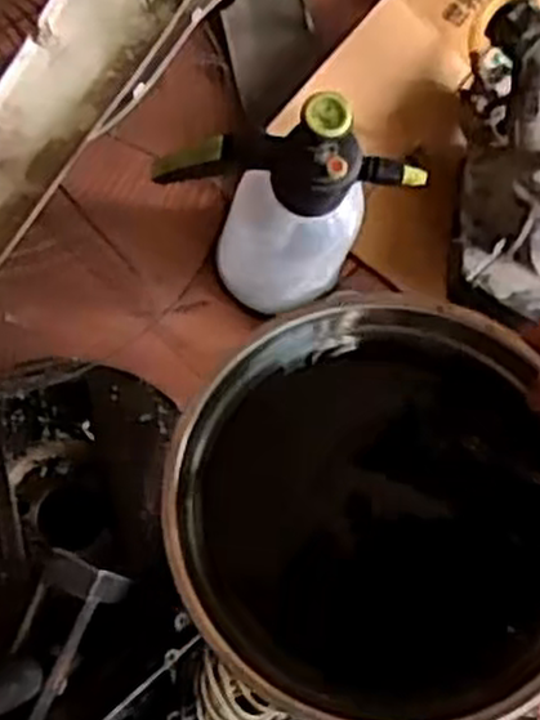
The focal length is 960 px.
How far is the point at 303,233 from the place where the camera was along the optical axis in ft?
2.953

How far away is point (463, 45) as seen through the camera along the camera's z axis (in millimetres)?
1138

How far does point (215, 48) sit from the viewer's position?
106.4cm

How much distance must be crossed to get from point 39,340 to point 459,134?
51.8 cm

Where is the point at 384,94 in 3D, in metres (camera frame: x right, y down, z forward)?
(0.121, -0.290, 1.083)

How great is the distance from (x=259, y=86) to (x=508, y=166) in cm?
31.5

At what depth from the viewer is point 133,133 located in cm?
108.0

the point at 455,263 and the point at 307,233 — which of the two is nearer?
the point at 307,233

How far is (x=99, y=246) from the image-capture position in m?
1.005

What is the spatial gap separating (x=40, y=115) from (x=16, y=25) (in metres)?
0.138

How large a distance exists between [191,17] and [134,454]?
0.449m

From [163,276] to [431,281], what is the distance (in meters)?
0.292

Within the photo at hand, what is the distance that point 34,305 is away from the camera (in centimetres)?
98.3

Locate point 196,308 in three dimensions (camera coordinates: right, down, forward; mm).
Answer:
(-82, -56, 1039)

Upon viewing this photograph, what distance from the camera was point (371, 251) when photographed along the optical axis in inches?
42.03

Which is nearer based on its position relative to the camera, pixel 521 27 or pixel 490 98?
pixel 521 27

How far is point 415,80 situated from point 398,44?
0.147 feet

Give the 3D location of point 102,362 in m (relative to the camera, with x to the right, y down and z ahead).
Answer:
(-0.179, 0.003, 1.000)

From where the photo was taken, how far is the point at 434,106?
110.1 cm

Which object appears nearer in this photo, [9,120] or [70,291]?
[9,120]

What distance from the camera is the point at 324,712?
52.5 centimetres
